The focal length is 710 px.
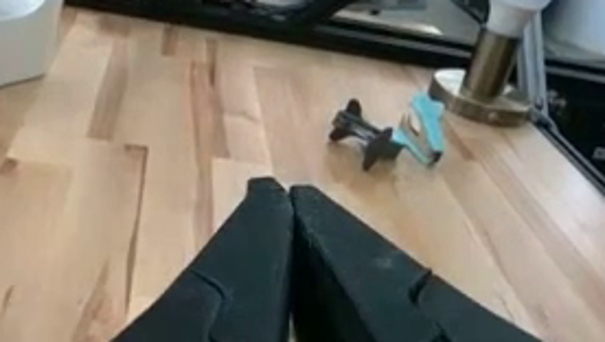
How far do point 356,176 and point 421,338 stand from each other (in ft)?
1.524

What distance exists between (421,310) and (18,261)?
12.83 inches

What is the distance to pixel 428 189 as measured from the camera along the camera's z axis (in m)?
0.538

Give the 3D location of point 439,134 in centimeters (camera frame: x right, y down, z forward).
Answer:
(11.0, -3.1, 59.8)

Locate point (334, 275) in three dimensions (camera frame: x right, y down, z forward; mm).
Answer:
(3, 11, 79)

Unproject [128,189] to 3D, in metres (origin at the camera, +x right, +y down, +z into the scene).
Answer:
(-0.109, 0.012, 0.437)

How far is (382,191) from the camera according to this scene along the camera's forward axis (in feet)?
1.705

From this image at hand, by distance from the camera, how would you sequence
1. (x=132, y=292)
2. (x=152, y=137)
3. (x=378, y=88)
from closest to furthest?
(x=132, y=292), (x=152, y=137), (x=378, y=88)

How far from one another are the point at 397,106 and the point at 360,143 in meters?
0.099

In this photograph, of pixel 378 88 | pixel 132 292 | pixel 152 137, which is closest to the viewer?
pixel 132 292

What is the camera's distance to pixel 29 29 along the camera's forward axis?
49.8cm

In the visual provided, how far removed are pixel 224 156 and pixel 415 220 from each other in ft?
0.449

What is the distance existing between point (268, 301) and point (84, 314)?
290 millimetres

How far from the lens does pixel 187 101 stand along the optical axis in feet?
1.848

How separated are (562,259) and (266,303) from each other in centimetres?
46.7

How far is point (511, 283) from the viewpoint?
46.2 cm

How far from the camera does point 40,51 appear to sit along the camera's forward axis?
1.712ft

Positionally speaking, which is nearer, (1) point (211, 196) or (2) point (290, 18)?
(1) point (211, 196)

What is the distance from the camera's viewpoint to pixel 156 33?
0.675 m

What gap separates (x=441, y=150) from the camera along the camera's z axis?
583 mm

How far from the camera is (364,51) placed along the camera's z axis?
2.546 ft

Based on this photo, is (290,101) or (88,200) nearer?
(88,200)
